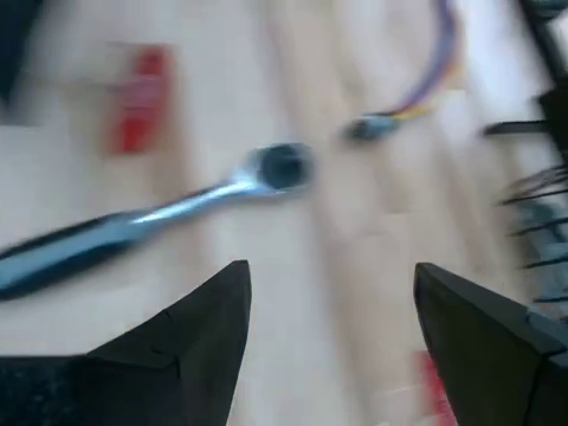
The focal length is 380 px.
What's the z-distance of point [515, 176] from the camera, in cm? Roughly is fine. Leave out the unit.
35
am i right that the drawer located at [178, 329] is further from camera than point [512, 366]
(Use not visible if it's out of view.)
not visible
